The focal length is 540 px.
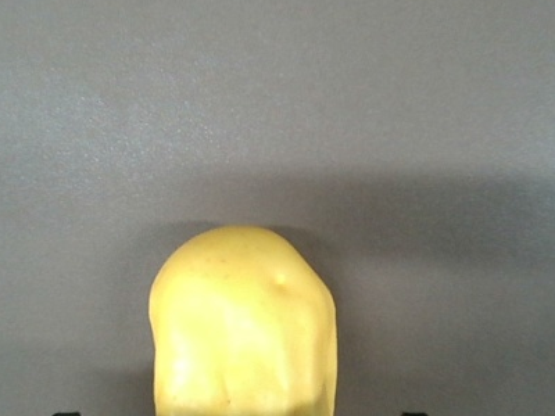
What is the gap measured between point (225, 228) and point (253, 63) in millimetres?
59

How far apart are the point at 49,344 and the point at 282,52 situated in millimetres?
131

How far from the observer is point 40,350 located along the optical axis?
19.0 cm

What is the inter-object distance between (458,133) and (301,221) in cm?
6.0

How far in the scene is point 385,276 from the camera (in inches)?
7.25

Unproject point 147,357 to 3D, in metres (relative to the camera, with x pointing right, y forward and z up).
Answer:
(-0.046, 0.188, -0.053)

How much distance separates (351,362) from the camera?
7.28 inches

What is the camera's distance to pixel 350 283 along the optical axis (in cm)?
18.4

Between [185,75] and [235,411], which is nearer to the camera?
[235,411]

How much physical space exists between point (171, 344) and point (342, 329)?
0.216ft

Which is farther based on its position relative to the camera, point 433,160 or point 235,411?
point 433,160

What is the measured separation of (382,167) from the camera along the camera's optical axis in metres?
0.182

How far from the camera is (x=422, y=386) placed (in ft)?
0.608

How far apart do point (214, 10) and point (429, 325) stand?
0.422 feet

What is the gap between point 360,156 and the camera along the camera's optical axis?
0.598ft

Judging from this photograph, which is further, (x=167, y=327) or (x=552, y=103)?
(x=552, y=103)

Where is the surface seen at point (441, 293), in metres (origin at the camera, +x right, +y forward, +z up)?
(0.057, 0.184, -0.029)

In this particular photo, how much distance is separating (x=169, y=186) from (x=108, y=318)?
0.170 feet

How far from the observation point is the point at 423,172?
0.596 ft

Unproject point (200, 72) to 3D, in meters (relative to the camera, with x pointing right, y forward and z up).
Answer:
(-0.026, 0.182, 0.045)

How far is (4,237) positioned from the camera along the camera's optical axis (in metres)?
0.188
